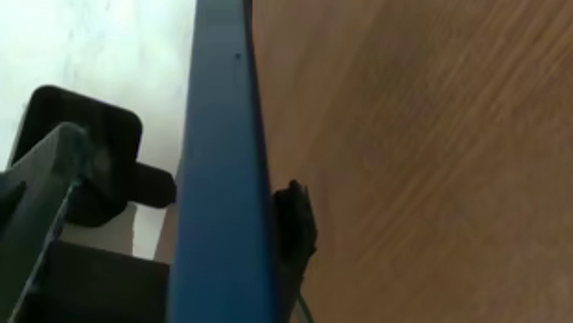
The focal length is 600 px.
(1) Between the phone seen at (223, 231) and the spot at pixel (301, 85), how far is it in centimeters? Roughly is fine. Return JSON.
Solution: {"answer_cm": 38}
(2) Between the spot at pixel (439, 67) and the spot at pixel (459, 281), how far is it in centimeters? Roughly is fine. Return JSON.
Solution: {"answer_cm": 13}
(3) Between the spot at pixel (397, 255) and the spot at pixel (8, 52), how far is it in centimeters? Roughly is fine. Return JSON.
Solution: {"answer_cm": 32}
